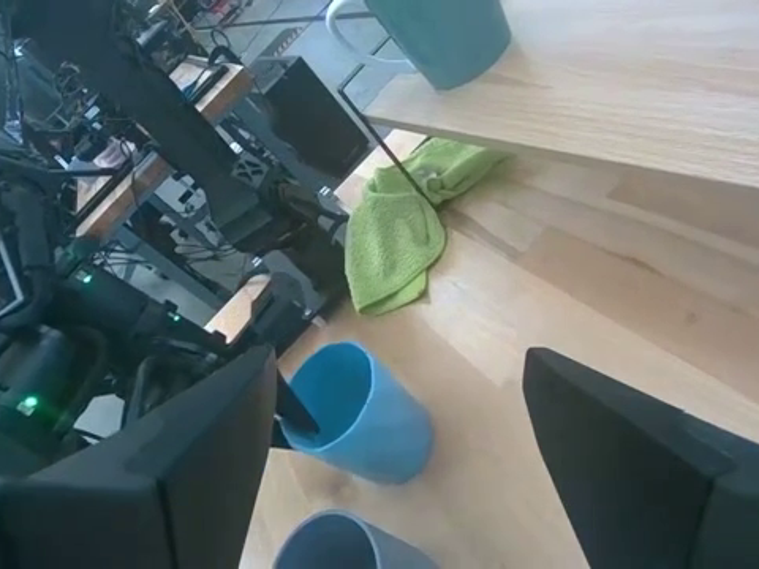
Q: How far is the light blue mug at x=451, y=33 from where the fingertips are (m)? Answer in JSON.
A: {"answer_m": 0.356}
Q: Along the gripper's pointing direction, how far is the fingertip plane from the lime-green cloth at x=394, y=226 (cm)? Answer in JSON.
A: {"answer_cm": 43.5}
